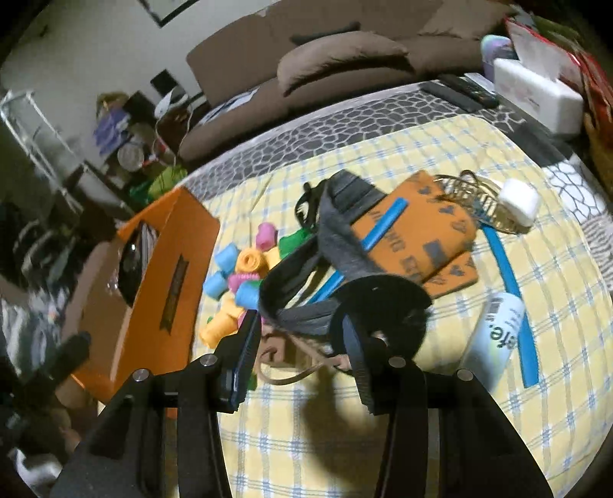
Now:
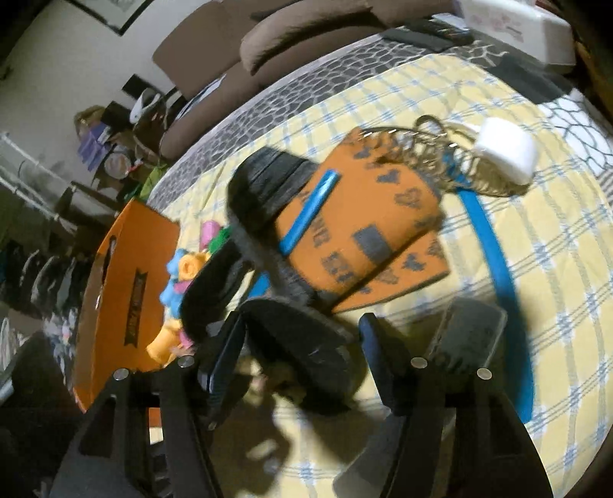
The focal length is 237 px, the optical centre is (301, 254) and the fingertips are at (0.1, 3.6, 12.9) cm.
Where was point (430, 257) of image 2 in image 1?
[468, 267]
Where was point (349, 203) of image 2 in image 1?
[419, 224]
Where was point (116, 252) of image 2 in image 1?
[162, 234]
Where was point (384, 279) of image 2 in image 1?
[436, 281]
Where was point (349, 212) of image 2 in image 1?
[418, 230]
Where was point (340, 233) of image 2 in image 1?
[412, 244]
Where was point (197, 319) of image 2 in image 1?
[274, 305]
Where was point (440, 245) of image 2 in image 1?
[473, 261]
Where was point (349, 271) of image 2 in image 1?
[419, 271]
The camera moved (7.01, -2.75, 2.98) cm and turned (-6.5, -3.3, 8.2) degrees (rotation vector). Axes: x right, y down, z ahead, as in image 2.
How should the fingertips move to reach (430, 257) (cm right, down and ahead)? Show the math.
In image 1: (468, 267)
Lens distortion: too large to triangulate
Depth ≈ 11.6 cm
Right of the camera ≈ 7.1 cm
Down from the camera ≈ 0.2 cm
From the fingertips = (right, down, depth) - fingertips = (7.1, 0.2, 11.6) - (0.1, 3.6, 12.9) = (7.0, -3.4, -1.3) cm
Between the fingers? no
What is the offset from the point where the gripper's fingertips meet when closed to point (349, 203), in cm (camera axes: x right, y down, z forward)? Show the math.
In image 1: (419, 224)
Lens distortion: too large to triangulate
Depth ≈ 13.1 cm
Right of the camera ≈ 2.8 cm
Down from the camera ≈ -2.9 cm
From the fingertips = (right, down, depth) - fingertips = (2.8, -2.9, 13.1) - (0.1, 3.6, 12.9) = (2.7, -6.5, 0.2) cm
Between the fingers? no
